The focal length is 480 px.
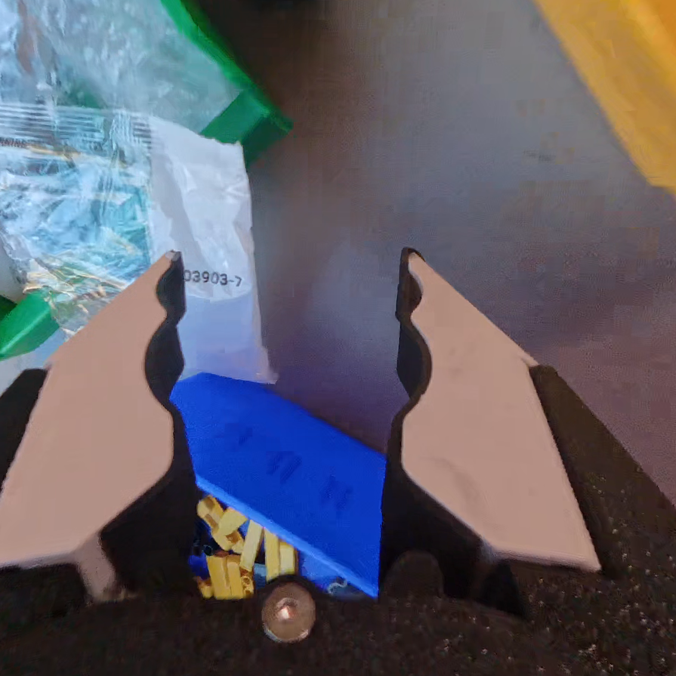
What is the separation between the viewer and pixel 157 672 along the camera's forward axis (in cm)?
4.8

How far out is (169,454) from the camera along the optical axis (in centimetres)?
7.4

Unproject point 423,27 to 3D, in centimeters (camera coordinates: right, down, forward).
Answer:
(3.6, -13.6, 20.3)

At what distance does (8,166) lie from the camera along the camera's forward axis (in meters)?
0.186

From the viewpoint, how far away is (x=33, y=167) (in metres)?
0.187

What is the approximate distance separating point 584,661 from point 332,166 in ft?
0.689

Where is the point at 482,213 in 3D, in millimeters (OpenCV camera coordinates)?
(62, -57, 216)

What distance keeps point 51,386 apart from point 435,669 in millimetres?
74

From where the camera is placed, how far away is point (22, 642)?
5.0 centimetres

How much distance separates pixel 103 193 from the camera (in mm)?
189

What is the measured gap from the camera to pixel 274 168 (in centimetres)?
23.4

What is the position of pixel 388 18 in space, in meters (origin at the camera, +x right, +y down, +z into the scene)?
(0.021, -0.142, 0.205)

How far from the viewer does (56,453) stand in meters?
0.073

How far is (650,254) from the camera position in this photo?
20.5 centimetres
